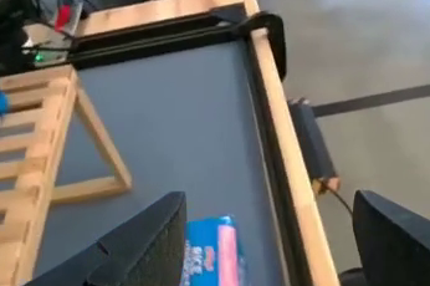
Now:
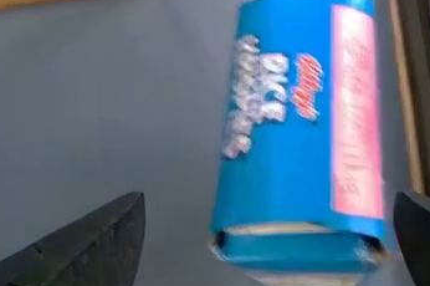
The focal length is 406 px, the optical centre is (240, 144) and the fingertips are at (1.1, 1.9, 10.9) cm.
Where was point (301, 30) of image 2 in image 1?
[207, 236]
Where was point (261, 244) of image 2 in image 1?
out of view
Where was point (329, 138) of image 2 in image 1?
[218, 278]
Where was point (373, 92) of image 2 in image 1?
[235, 259]
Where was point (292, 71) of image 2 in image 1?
[203, 253]
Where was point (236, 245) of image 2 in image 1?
out of view
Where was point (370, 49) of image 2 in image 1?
[234, 242]
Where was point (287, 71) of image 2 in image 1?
[202, 253]
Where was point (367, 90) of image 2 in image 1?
[232, 258]
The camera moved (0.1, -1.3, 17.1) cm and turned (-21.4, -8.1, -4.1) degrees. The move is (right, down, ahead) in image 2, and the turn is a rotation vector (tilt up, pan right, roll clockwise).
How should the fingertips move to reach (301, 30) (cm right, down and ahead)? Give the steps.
In image 1: (207, 236)
Lens distortion: small
With the camera's turn undone = (207, 236) rotated by (21.4, 8.1, 4.1) degrees = (264, 82)
Shift in y = 82 - 30 = 52 px
Pixels from centre = 82 - 144 = -62 px
Depth = (focal length * move down - pixels from centre * move ahead) / shift = (406 * (-1.3) - (-62) * 17.1) / 52 = (-527.8 - (-1060.2)) / 52 = 532.4 / 52 = 10.2 cm
Right of the camera = (x - centre x) * depth / focal length = (301 - 240) * 10.2 / 406 = 1.5 cm
Down from the camera = (y - centre y) * depth / focal length = (30 - 144) * 10.2 / 406 = -2.9 cm
Offset = (right, down, depth) - fingertips = (1.5, -2.9, 10.2) - (1.1, 1.9, 10.9) = (0.4, -4.8, -0.7) cm
Between the fingers? no
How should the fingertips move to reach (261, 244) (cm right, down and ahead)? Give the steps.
In image 1: out of view, so can't triangulate
Estimated depth ~ 9.0 cm
Right of the camera = (x - centre x) * depth / focal length = (261 - 240) * 9.0 / 406 = 0.5 cm
Down from the camera = (y - centre y) * depth / focal length = (244 - 144) * 9.0 / 406 = 2.2 cm
Offset = (right, down, depth) - fingertips = (0.5, 2.2, 9.0) - (1.1, 1.9, 10.9) = (-0.6, 0.3, -1.9) cm
Between the fingers? yes
